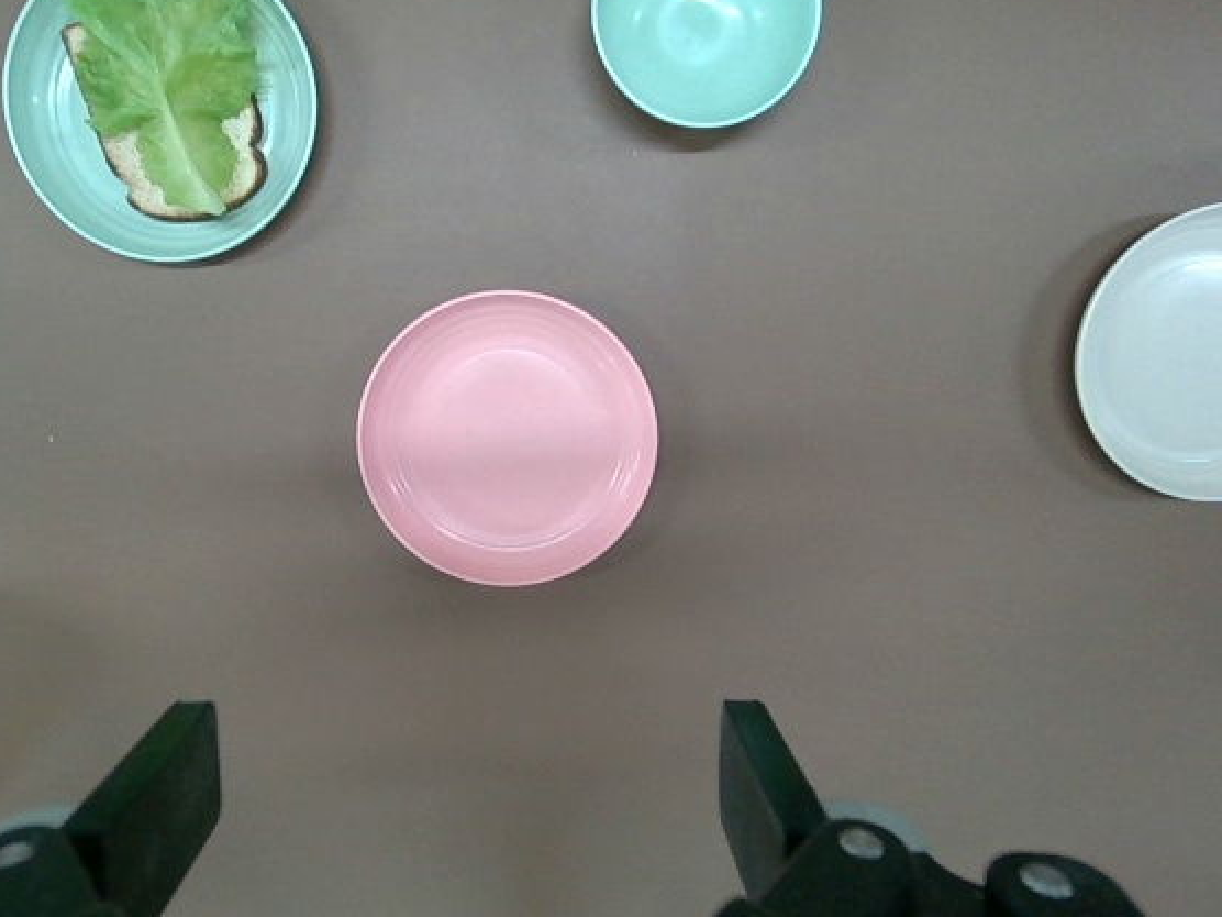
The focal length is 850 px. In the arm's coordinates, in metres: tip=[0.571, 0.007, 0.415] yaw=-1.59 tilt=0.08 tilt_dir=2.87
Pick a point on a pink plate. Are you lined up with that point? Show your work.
Pink plate: at (508, 434)
Going straight down, the gripper lands at: (523, 388)
Gap right in the image ≈ -0.010 m
Gap up in the image ≈ -0.031 m
Image right, in the arm's axes = (cos(yaw), sin(yaw)) = (cos(-1.59), sin(-1.59)) = (-0.019, -1.000)
Image up, in the arm's axes = (-sin(yaw), cos(yaw)) = (1.000, -0.019)
Move = gap right × image right + gap up × image up = -0.010 × (-0.019, -1.000) + (-0.031) × (1.000, -0.019) = (-0.031, 0.011) m
New position = tip + move = (0.571, 0.007) + (-0.031, 0.011) = (0.540, 0.018) m
Length of the move = √((-0.031)² + 0.011²) = 0.033 m
Lined up (within 0.02 m)? 0.033 ≥ 0.02, so no
